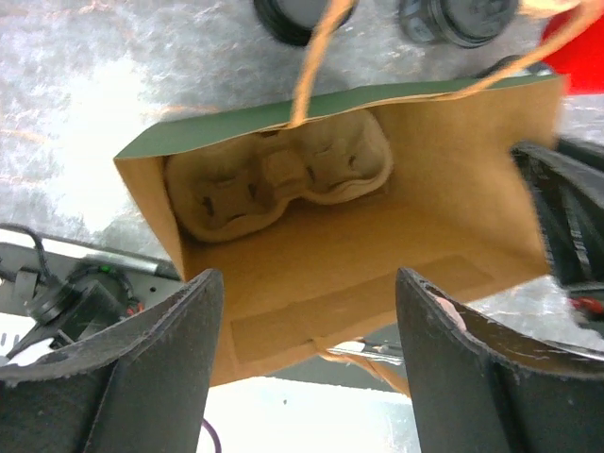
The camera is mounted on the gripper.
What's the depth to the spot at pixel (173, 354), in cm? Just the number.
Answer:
9.5
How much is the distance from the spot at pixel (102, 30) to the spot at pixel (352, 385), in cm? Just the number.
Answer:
49.4
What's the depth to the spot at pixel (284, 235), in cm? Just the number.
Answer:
36.6
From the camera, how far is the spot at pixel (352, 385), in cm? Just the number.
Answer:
54.5
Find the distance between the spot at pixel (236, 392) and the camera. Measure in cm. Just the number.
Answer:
50.1
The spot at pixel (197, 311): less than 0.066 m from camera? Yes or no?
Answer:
No.
